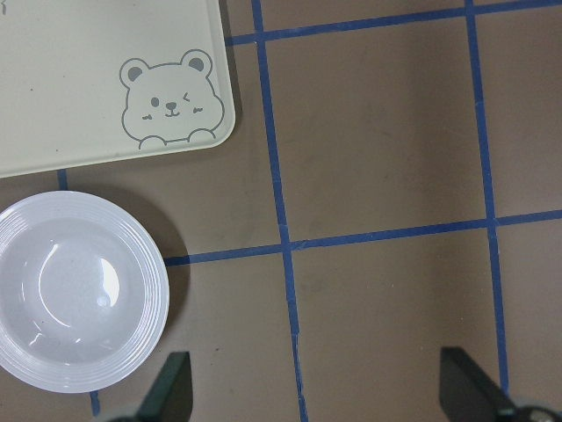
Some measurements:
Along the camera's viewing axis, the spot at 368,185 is 46.8 centimeters out.
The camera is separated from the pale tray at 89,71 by 45.9 centimeters.
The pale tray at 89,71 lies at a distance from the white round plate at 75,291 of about 25.1 centimeters.
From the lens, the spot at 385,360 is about 48.3 centimeters away.
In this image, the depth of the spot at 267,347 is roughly 48.3 centimeters.
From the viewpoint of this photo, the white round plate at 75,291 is 47.3 centimeters away.
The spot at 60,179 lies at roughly 47.1 centimeters from the camera.
